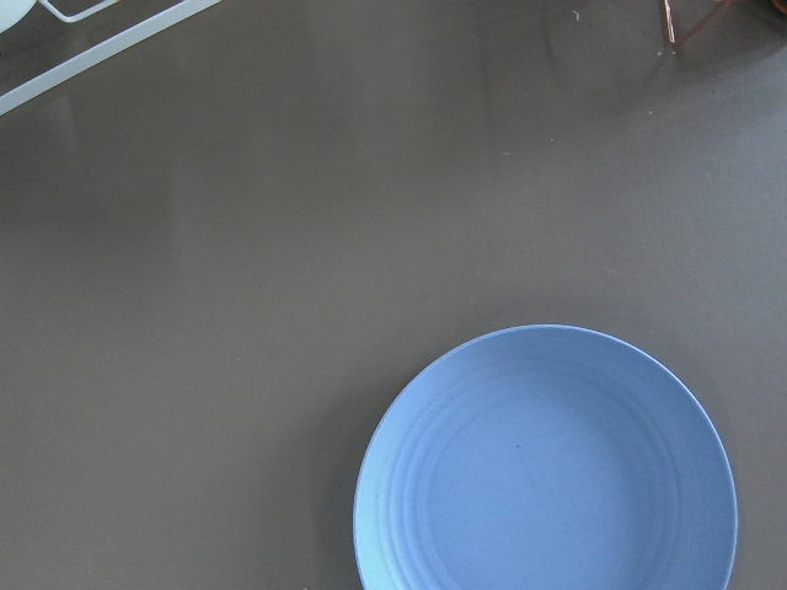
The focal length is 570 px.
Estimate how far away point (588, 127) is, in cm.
37.4
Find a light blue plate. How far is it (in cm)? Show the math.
Position in the image: (545, 460)
Edge pixels: (365, 457), (726, 457)
Size in pixels = 726 − 365 = 361 px
Physical size ≈ 21.4 cm
Depth = focal length × physical size ÷ size in pixels = 570 × 21.4 ÷ 361 = 33.8 cm
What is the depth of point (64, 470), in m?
0.341
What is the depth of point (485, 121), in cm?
37.0
